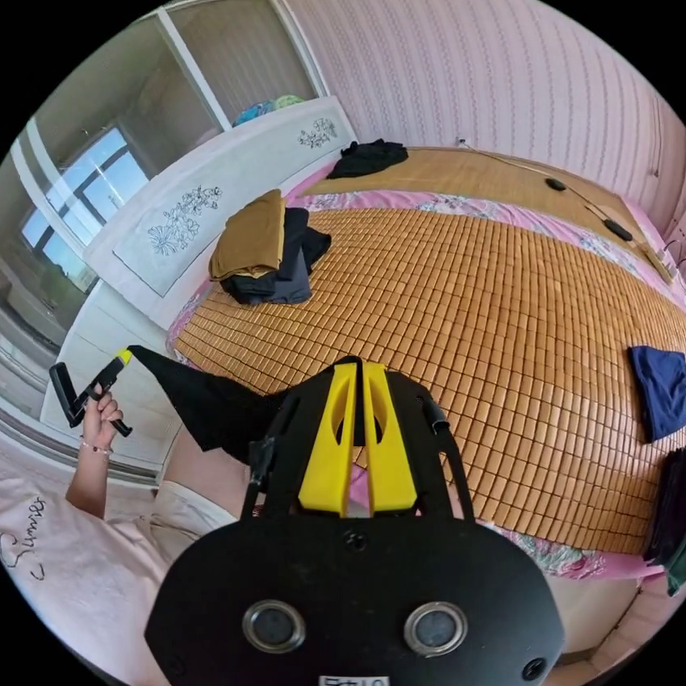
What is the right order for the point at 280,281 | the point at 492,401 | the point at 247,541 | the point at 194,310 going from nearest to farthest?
the point at 247,541 → the point at 492,401 → the point at 280,281 → the point at 194,310

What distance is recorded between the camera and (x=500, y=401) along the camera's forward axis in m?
0.377

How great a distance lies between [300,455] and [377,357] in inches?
17.98

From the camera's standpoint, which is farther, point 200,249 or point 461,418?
point 200,249

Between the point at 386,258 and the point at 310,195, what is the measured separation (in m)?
0.889

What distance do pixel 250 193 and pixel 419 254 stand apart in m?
1.074

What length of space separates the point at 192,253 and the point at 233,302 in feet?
1.575

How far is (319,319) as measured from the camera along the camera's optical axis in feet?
2.080

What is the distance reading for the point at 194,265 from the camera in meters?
1.020

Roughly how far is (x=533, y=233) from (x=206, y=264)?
147.6 cm

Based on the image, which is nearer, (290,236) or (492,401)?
(492,401)

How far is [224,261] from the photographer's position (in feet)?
2.143

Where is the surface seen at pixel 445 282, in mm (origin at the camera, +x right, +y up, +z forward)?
(281, 173, 579)

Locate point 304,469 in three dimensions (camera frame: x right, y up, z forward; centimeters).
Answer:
(-1.2, -3.9, 6.3)

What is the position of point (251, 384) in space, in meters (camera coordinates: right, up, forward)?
(-0.255, -0.111, 0.595)

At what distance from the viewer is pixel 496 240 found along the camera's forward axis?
1.982 ft

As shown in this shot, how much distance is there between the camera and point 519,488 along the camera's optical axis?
27.7 centimetres

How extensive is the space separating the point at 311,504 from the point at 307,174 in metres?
1.790

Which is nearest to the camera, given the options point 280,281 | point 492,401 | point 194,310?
point 492,401

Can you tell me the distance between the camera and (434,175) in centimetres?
97.9

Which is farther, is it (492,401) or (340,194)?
(340,194)

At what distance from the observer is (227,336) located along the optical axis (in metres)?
0.745

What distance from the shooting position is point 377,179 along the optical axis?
110.8cm
